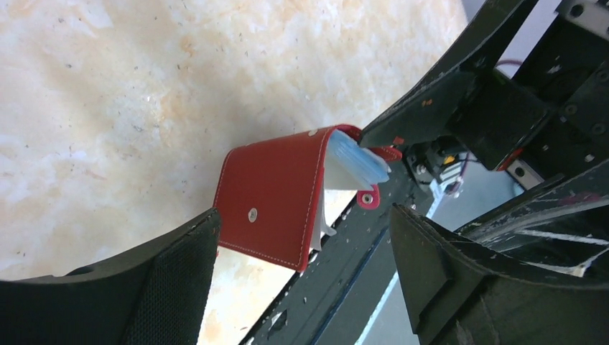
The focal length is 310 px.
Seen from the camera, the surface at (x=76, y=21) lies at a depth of 7.2 inches.
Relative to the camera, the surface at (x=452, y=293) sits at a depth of 3.6 inches.
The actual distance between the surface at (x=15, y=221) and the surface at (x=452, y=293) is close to 8.4 inches.
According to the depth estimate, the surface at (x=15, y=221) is 6.5 inches from the camera.
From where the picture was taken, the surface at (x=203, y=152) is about 9.2 inches away.
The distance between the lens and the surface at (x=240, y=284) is 10.0 inches.
